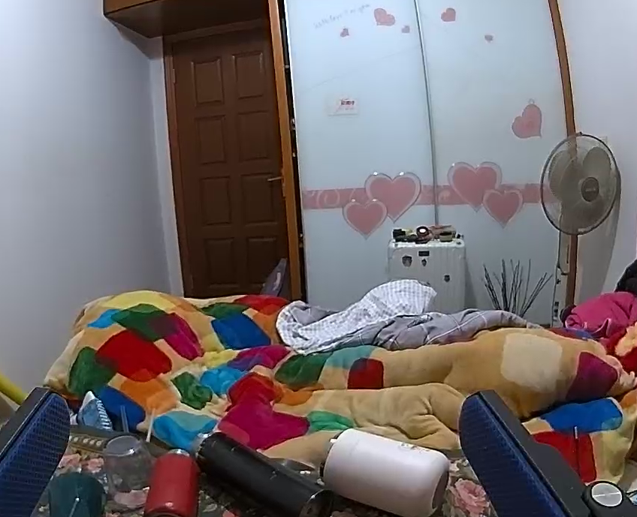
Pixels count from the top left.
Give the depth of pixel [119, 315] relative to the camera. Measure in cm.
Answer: Approximately 111.1 cm
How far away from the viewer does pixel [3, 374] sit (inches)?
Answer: Approximately 57.6 in
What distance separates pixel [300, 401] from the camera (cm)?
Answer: Approximately 92.7 cm
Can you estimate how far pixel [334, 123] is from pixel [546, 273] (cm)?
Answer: Approximately 135.5 cm
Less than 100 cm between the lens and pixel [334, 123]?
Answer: No
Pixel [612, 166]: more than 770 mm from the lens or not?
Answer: Yes
